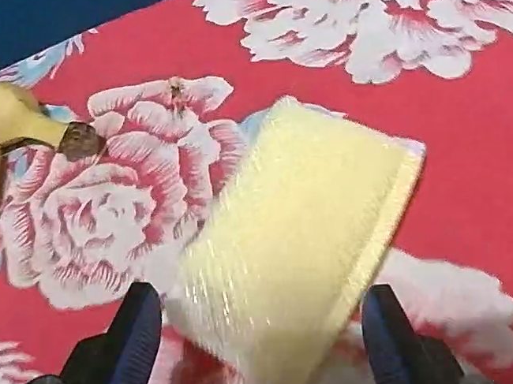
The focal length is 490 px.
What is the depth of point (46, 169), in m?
0.21
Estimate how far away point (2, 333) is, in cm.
16.6
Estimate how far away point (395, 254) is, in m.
0.15
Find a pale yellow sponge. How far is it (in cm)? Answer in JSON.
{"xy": [290, 247], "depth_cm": 13.9}
